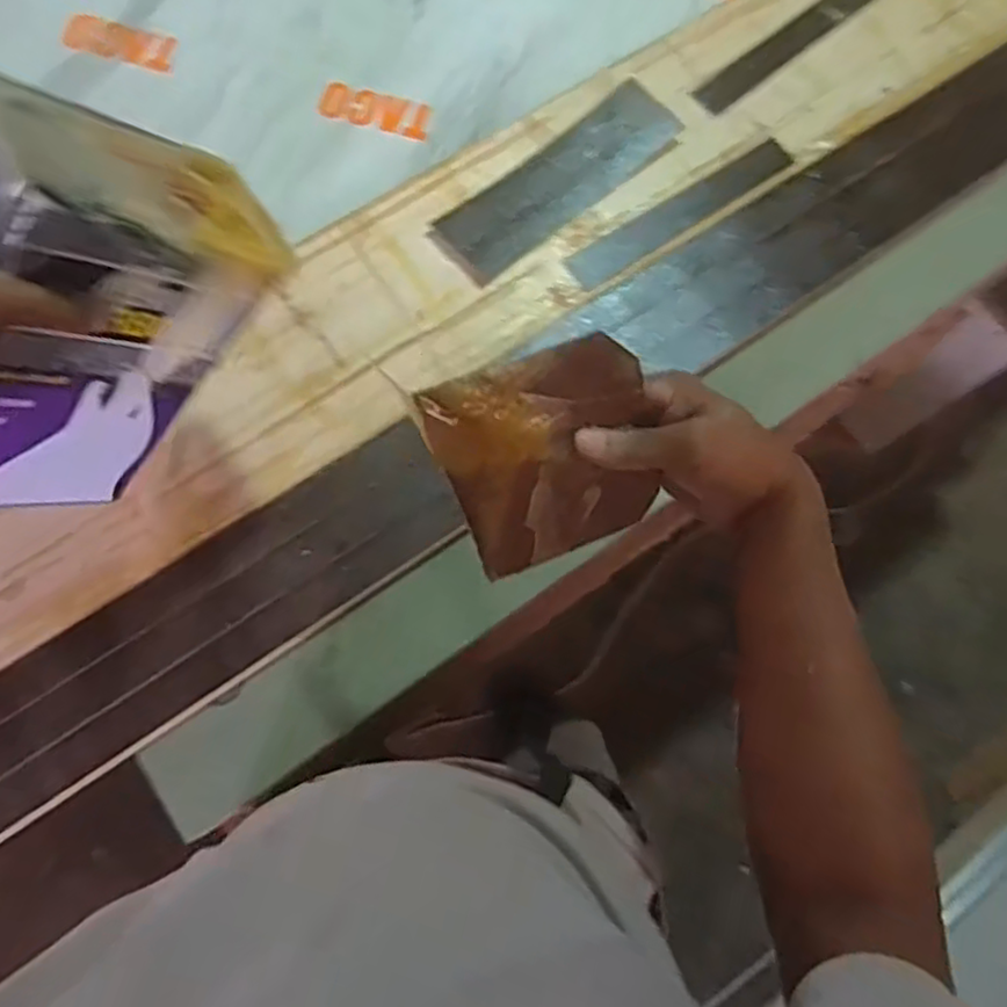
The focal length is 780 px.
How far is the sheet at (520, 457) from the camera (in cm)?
47.2
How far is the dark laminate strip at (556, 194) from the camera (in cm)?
75.1
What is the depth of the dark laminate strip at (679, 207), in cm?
74.5
